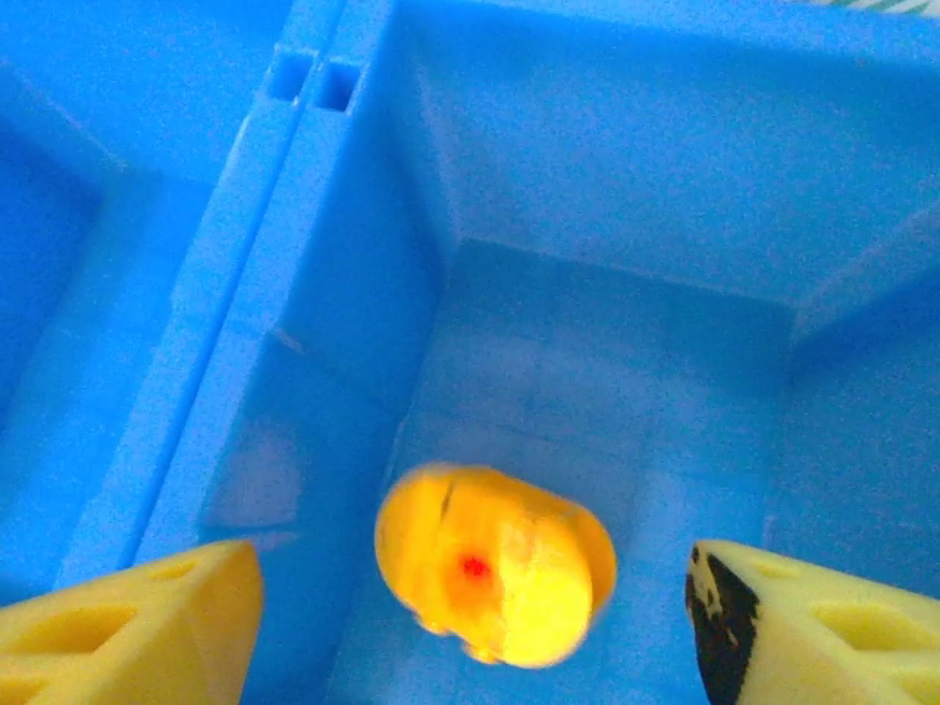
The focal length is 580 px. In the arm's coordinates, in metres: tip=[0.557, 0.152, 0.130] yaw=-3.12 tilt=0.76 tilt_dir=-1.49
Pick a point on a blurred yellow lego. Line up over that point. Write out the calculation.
Blurred yellow lego: at (492, 567)
Spot straight below the gripper: (485, 556)
Gap right in the picture ≈ 0.002 m
Gap up in the picture ≈ -0.003 m
Picture right, in the arm's axes = (cos(yaw), sin(yaw)) = (cos(-3.12), sin(-3.12)) = (-1.000, -0.022)
Picture up, in the arm's axes = (-sin(yaw), cos(yaw)) = (0.022, -1.000)
Move = gap right × picture right + gap up × picture up = 0.002 × (-1.000, -0.022) + (-0.003) × (0.022, -1.000) = (-0.002, 0.003) m
Target = tip + move = (0.557, 0.152) + (-0.002, 0.003) = (0.555, 0.155) m
Length of the move = √((-0.002)² + 0.003²) = 0.004 m
Lined up to begin with (within 0.02 m)? 0.004 < 0.02, so yes
